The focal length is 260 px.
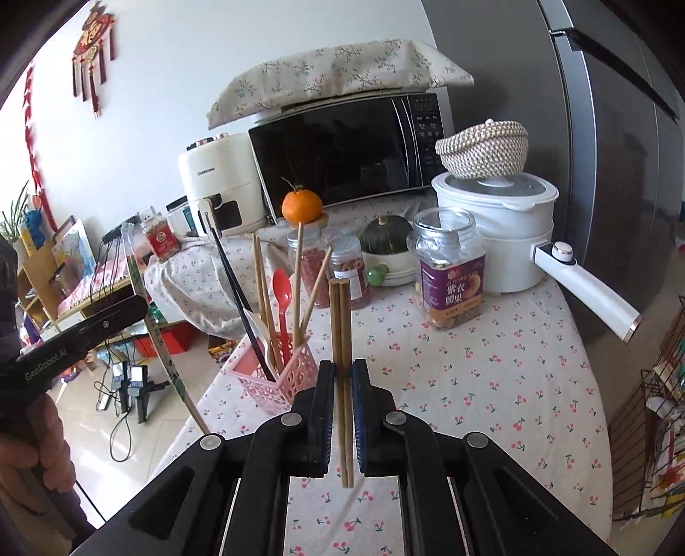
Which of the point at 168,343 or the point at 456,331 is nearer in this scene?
the point at 456,331

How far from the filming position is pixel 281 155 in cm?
52.0

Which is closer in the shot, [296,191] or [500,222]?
[500,222]

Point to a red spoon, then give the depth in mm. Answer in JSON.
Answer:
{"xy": [281, 291], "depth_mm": 300}

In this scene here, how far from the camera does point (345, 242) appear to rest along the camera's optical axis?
1.391ft

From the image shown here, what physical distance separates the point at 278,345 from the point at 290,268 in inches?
16.64

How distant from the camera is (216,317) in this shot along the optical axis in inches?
29.34

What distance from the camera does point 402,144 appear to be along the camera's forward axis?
20.53 inches

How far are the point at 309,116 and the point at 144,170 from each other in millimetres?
790

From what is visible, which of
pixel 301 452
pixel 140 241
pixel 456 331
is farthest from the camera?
pixel 140 241

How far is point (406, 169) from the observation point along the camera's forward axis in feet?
1.833

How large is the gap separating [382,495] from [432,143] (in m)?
0.666

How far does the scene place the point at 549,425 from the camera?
21.5 cm

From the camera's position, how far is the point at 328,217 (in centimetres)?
53.0

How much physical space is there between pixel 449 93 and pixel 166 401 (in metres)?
1.474

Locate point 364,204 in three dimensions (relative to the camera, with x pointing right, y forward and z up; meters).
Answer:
(0.052, 0.641, 0.246)

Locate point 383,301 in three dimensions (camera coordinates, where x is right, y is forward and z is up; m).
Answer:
(0.071, 0.471, -0.001)

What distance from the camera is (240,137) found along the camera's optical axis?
56.5cm
